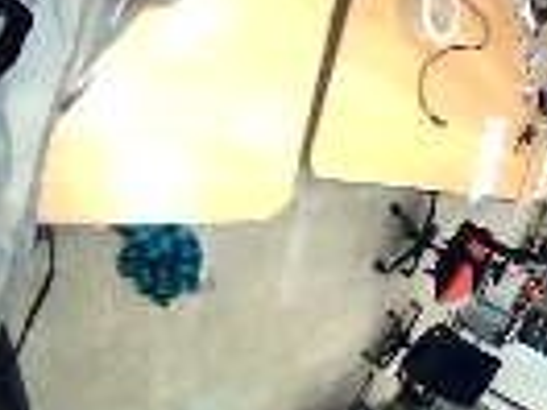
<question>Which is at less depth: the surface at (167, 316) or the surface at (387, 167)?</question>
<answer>The surface at (387, 167).</answer>
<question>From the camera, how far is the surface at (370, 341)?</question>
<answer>Roughly 214.1 centimetres.</answer>
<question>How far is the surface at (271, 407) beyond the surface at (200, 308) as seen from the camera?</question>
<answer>Roughly 44.6 centimetres.</answer>
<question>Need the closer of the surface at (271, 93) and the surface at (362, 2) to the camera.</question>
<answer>The surface at (271, 93).</answer>
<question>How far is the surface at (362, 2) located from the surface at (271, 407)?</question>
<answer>Roughly 197.8 centimetres.</answer>
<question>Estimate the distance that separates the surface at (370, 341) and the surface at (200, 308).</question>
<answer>Roughly 143.5 centimetres.</answer>
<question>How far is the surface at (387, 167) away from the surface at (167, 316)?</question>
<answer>Roughly 105.5 centimetres.</answer>
